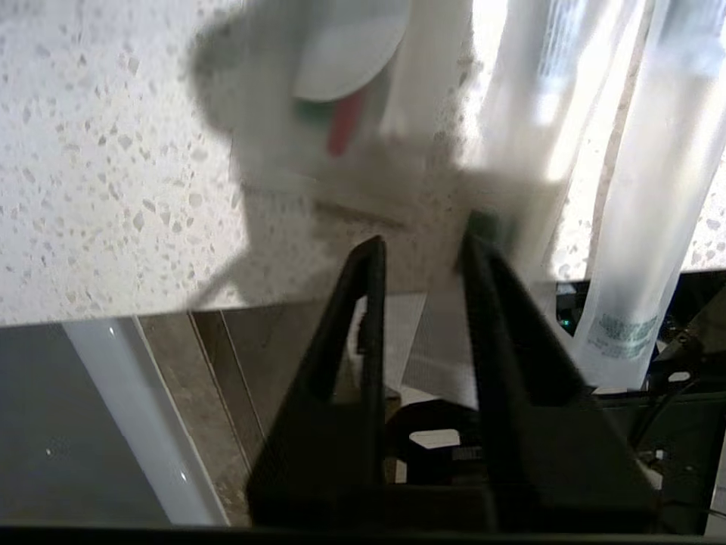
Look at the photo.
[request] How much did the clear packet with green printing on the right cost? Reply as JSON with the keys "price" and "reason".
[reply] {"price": null, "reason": "I can't tell the price of the packet from a photo."}
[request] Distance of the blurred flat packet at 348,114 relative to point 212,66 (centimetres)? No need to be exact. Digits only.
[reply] 5
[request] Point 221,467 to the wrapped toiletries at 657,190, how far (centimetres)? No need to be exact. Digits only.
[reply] 59
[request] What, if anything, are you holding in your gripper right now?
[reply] Nothing that I can clearly see
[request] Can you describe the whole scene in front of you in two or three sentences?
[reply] I'm looking down at a pale speckled countertop with several translucent plastic packets on it, some of them blurred. My dark gripper jaws reach in from the bottom and cast a shadow on the surface. Below the counter's edge there are some dark items on the right and a grey panel with a pale edge on the left.
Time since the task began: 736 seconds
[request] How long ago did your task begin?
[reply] 736 seconds ago
